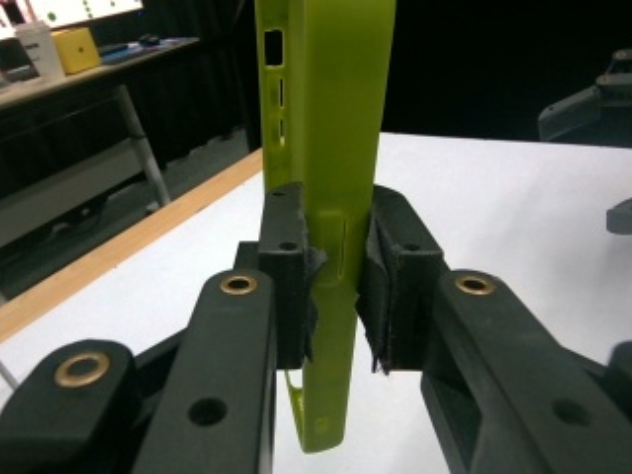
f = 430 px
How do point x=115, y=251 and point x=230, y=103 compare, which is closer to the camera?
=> point x=115, y=251
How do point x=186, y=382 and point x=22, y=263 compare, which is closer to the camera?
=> point x=186, y=382
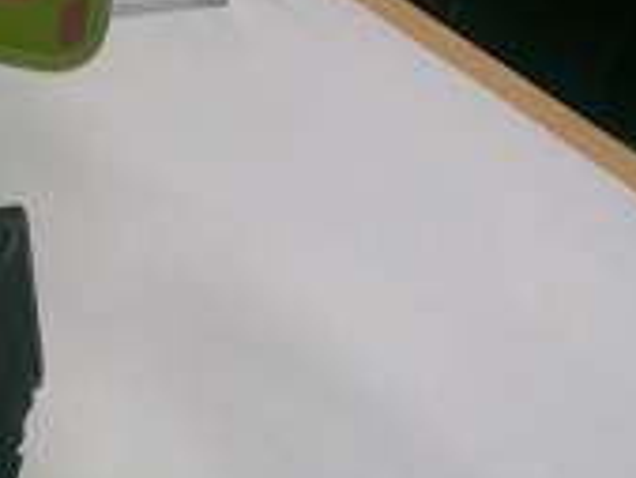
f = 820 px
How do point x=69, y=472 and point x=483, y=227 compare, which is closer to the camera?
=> point x=69, y=472
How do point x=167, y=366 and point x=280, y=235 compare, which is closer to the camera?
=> point x=167, y=366
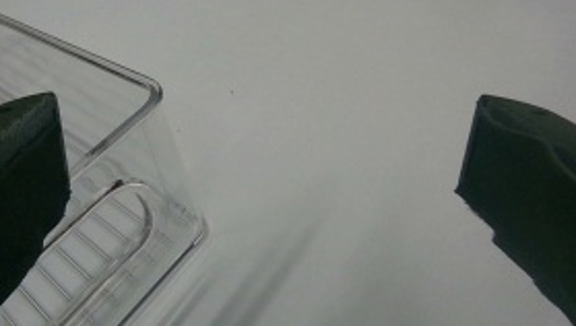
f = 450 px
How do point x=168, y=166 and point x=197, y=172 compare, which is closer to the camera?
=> point x=168, y=166
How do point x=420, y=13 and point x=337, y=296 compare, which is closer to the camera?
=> point x=337, y=296
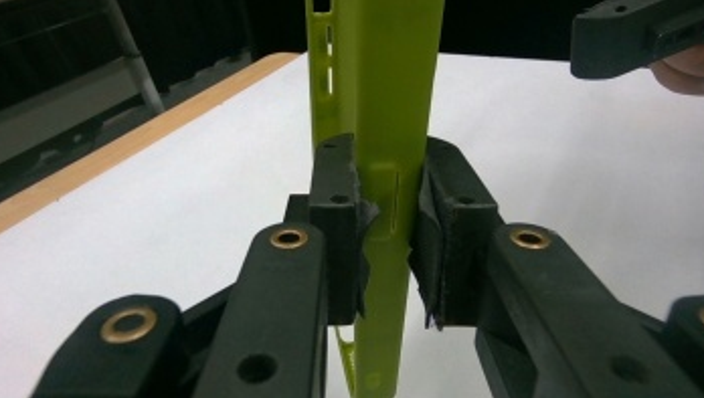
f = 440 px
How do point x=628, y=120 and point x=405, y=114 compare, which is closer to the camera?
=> point x=405, y=114
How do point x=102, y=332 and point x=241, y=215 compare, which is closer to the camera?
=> point x=102, y=332
